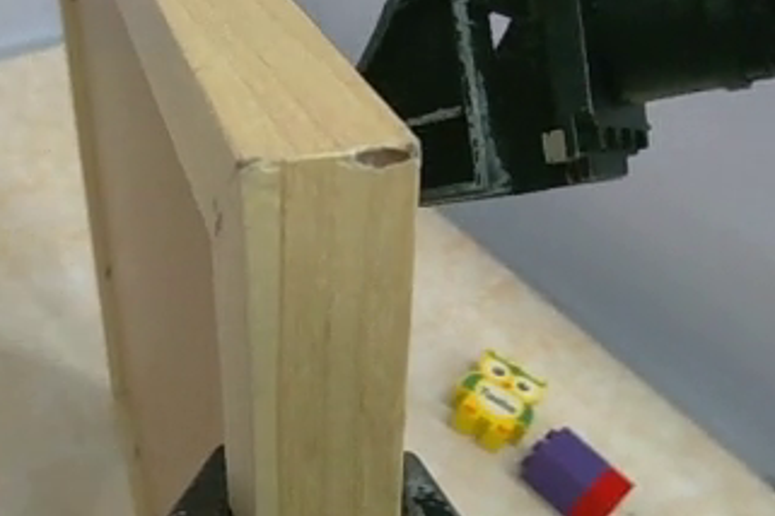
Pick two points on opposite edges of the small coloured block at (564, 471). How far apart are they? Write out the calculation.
Physical size: about 6.3 cm
Opposite edges: (534, 445), (612, 512)
Size in the image = sqrt((612 - 534)^2 + (512 - 445)^2) = 103 px
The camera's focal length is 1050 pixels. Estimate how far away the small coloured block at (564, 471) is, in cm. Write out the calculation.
Distance from the camera = focal length * physical size / size in the image = 1050 * 6.3 / 103 = 64.2 cm
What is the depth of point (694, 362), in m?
0.819
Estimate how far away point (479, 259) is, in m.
0.819
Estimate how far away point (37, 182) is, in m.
0.726
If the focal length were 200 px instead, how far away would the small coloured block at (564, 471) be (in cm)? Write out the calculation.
Distance from the camera = focal length * physical size / size in the image = 200 * 6.3 / 103 = 12.2 cm
